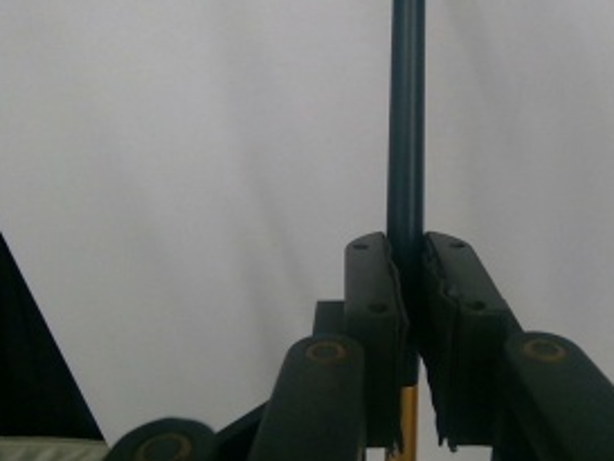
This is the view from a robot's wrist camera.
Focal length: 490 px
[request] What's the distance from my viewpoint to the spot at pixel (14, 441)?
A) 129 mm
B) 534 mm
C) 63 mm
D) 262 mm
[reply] D
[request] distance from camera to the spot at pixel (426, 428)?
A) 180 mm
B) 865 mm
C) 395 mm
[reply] A
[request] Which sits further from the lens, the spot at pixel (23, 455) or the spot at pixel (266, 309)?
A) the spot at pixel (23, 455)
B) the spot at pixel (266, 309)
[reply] A
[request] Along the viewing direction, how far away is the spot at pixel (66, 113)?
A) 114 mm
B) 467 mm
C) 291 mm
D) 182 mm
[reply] D
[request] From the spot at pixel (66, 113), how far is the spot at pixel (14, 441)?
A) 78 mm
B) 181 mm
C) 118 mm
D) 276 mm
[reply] B
